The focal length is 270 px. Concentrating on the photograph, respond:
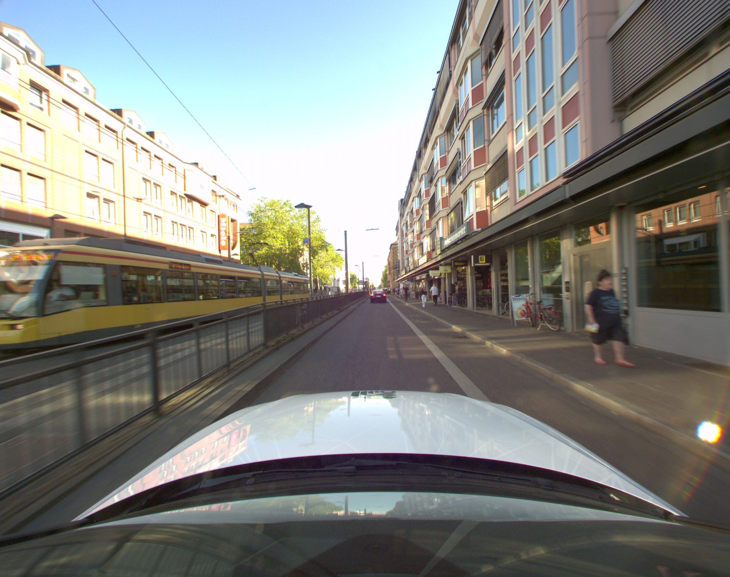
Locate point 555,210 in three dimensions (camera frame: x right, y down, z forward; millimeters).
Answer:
(4476, -1824, 6607)

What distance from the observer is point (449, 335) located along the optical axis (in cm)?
909

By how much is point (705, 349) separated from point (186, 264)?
15351 mm

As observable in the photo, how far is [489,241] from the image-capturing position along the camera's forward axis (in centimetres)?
1059

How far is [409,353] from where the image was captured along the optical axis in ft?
21.7

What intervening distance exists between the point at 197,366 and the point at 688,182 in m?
8.15

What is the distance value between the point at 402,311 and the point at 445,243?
22.1 ft

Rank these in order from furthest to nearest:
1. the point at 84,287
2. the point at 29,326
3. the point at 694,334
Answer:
the point at 84,287 → the point at 29,326 → the point at 694,334

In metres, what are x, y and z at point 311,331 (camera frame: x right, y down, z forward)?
(-1.96, 1.47, 9.19)

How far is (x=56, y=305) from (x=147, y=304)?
2269 millimetres

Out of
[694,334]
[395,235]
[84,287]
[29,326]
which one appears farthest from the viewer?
[395,235]

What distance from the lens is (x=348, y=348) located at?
720 cm

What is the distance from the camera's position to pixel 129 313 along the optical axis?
887cm

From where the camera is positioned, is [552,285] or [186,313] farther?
[186,313]

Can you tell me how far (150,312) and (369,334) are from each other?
25.6ft

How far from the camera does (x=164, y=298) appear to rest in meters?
10.3

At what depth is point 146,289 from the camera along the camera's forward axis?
1232 cm

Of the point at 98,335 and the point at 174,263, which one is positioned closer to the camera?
the point at 98,335

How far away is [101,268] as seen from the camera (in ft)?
27.2

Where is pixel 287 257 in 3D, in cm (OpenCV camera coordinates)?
(-1696, -605, 5598)

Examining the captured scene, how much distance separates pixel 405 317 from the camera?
15.8 meters

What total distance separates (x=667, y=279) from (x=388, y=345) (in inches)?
249

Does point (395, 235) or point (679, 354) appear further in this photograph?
point (395, 235)
